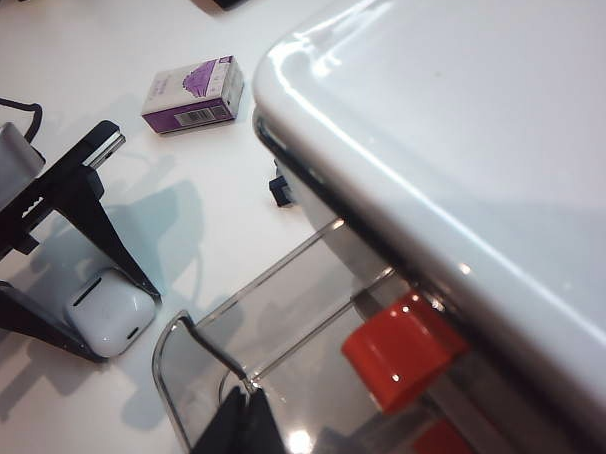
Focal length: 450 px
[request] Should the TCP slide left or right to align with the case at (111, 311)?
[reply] left
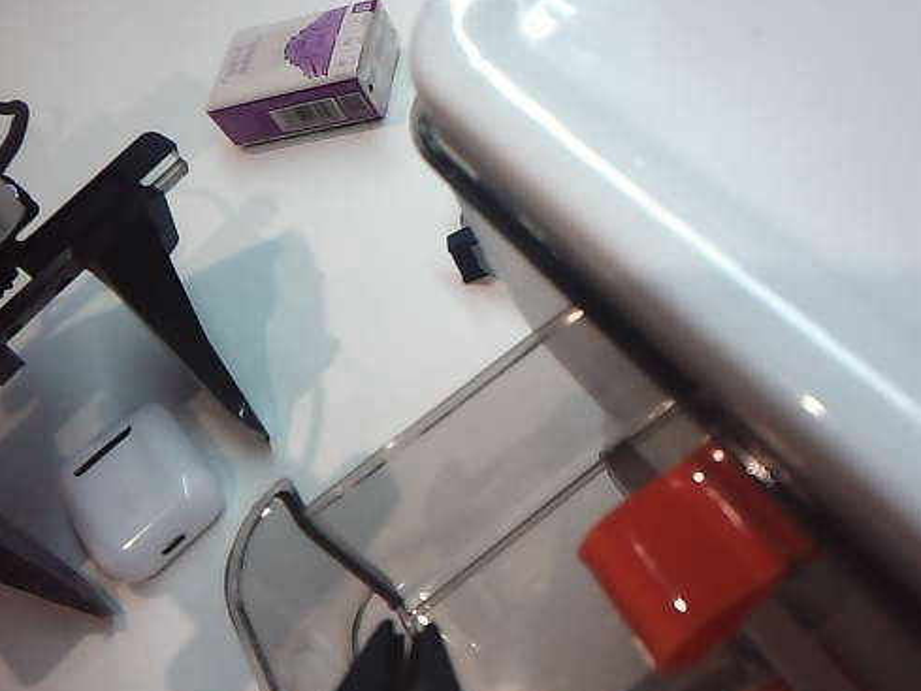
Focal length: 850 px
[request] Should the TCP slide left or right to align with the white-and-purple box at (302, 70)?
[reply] left
